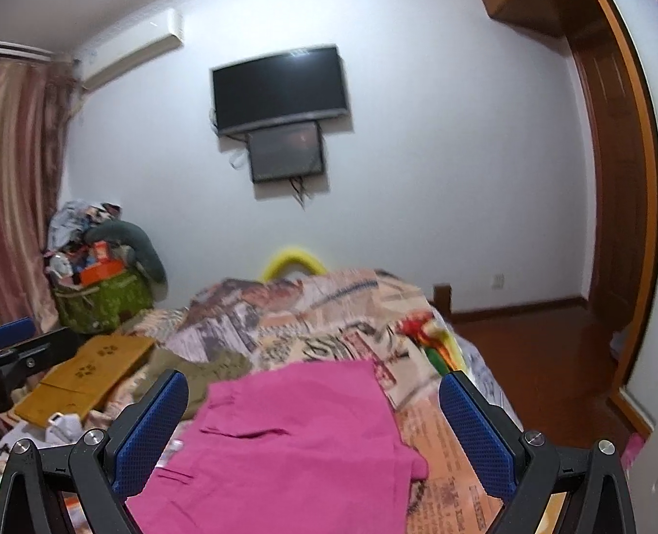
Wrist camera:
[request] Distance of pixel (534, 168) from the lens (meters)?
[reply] 1.50 m
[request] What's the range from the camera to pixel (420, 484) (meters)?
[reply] 0.29 m
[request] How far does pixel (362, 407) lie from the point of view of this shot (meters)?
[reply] 0.44 m
